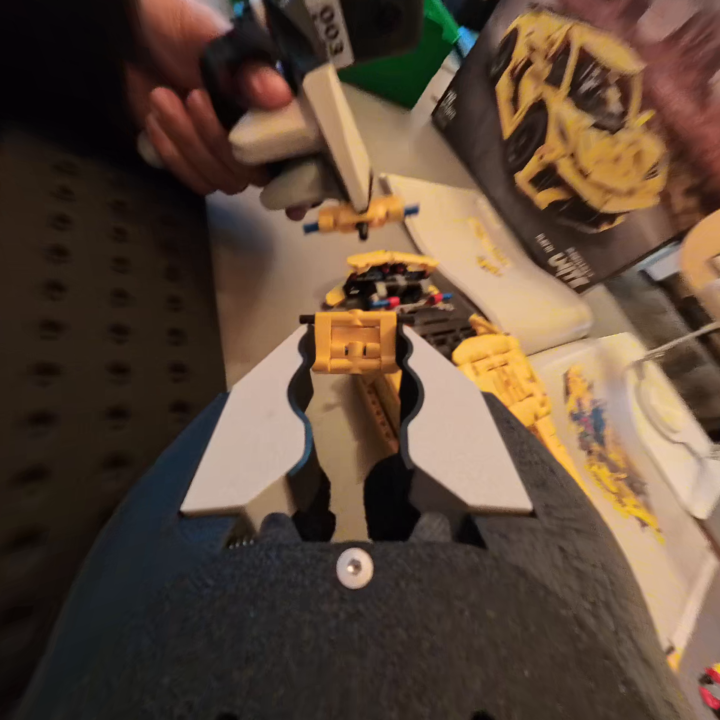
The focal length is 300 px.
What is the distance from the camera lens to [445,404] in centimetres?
8.8

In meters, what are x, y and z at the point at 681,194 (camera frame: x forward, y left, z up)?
(0.324, -0.345, 0.177)

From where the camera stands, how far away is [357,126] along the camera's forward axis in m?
0.394

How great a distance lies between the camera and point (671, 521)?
0.309m

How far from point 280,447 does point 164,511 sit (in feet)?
0.085

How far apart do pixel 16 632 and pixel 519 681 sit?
14.8cm

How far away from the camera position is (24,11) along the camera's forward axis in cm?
14.2

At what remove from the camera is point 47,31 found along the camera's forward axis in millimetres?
149

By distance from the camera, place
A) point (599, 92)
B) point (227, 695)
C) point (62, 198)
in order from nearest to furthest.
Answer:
point (227, 695) < point (62, 198) < point (599, 92)

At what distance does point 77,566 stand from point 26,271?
0.428 feet

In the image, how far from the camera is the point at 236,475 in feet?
0.226

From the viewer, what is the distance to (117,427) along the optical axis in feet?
0.433

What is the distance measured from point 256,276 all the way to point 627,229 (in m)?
0.431

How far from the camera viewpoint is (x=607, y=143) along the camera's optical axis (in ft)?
1.168

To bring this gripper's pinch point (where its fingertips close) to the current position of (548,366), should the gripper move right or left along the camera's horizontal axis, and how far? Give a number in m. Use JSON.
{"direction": "right", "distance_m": 0.179}

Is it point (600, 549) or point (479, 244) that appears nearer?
point (600, 549)

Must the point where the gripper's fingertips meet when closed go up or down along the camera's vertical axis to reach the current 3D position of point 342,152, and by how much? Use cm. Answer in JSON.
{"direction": "up", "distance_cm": 7.8}

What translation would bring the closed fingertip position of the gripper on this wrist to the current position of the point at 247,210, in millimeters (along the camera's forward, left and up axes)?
(98, 93, 109)

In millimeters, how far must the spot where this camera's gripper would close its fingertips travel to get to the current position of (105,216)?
158

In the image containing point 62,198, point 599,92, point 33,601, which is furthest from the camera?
point 599,92

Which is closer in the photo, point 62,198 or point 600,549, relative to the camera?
point 600,549

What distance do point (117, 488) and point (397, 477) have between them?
147 mm

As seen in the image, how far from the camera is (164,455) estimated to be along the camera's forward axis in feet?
0.240

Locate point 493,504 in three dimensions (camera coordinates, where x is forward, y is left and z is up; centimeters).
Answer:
(6.3, -2.8, -3.0)

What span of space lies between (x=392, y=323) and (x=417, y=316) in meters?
0.083

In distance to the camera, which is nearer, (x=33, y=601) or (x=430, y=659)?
(x=430, y=659)

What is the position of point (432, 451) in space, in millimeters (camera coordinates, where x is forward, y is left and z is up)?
(74, -18, -23)
